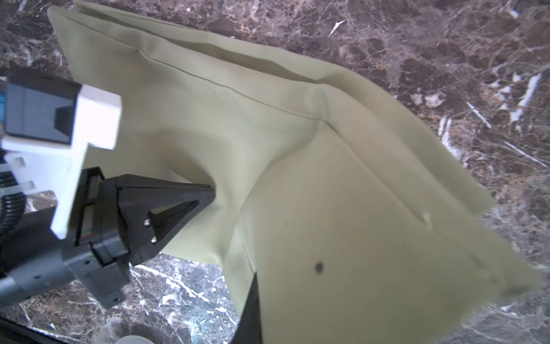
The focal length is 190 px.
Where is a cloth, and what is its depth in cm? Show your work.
Position in the image: (255, 121)
Edges: (190, 259), (357, 74)
Span in the image = sqrt((357 - 190)^2 + (259 - 74)^2) = 249 px
Physical span ≈ 25.5 cm
Depth = focal length * physical span / span in the image = 190 * 25.5 / 249 = 19.5 cm
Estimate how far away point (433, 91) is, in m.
0.18
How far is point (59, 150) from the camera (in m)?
0.11
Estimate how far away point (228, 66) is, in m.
0.19
